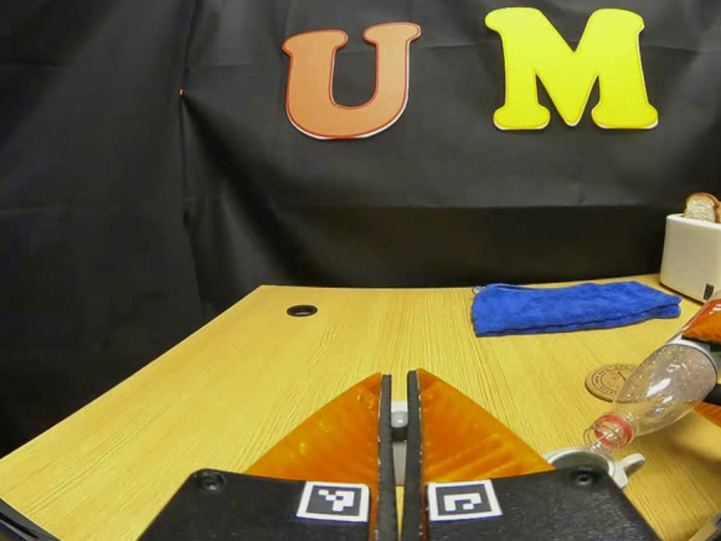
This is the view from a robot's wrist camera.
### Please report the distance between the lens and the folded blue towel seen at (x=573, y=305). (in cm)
55.6 cm

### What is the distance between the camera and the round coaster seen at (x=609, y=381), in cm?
37.0 cm

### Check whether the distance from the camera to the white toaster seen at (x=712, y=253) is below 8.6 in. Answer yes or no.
no

